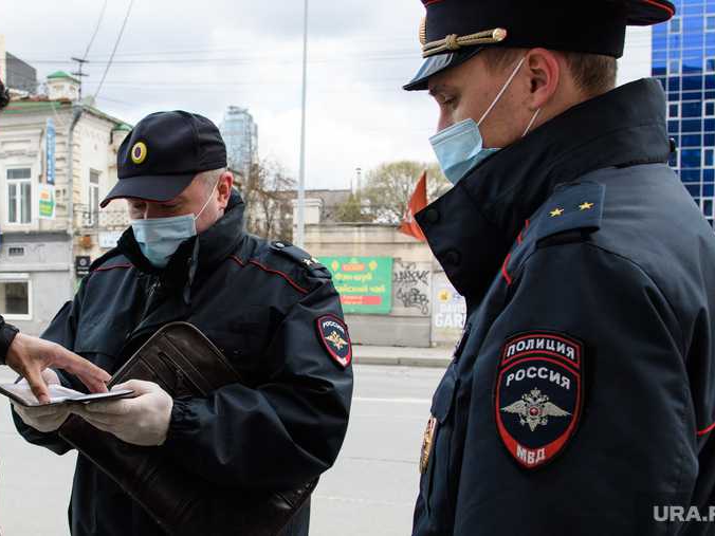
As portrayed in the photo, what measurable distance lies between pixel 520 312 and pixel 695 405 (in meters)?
0.28

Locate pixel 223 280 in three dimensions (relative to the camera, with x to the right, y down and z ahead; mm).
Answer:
(-418, 40, 2066)

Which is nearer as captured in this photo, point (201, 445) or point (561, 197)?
point (561, 197)

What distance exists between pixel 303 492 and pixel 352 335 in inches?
555

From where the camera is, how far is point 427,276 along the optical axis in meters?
15.3

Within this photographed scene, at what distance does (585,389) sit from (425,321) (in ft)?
48.0

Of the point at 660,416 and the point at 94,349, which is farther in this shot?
the point at 94,349

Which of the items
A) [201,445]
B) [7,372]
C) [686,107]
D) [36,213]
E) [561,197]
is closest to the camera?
[561,197]

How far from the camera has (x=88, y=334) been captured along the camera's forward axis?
6.97 ft

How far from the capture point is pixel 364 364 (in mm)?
13899

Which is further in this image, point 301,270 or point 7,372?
point 7,372

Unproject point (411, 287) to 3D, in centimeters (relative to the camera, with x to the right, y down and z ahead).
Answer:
(127, 44, 1542)

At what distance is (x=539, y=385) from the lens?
2.84ft

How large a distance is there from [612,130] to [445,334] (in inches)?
571

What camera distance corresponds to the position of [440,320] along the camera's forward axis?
1536 cm

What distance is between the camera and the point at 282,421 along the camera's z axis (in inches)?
72.6

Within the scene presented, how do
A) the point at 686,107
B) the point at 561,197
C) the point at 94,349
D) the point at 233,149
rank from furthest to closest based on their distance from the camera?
the point at 686,107 → the point at 233,149 → the point at 94,349 → the point at 561,197

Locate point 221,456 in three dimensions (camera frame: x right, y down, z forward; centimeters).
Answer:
(-36, 50, 174)

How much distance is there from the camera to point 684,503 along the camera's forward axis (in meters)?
0.86

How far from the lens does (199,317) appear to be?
77.9 inches

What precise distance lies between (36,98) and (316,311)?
20.4 m

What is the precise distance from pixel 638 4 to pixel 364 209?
26096 millimetres

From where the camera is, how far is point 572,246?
88 centimetres
